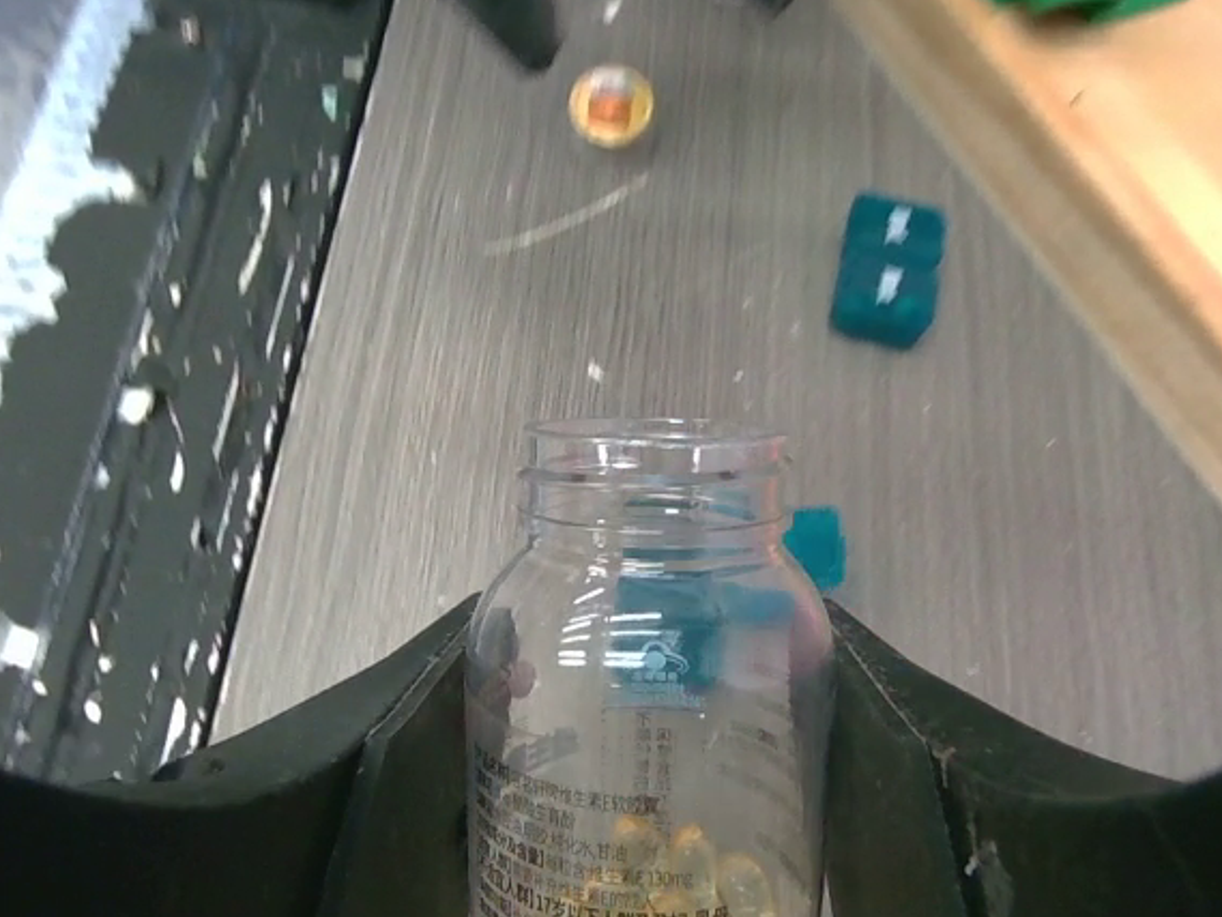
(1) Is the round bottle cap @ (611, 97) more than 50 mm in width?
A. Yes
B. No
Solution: B
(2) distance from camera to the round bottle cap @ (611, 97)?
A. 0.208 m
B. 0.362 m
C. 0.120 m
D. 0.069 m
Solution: B
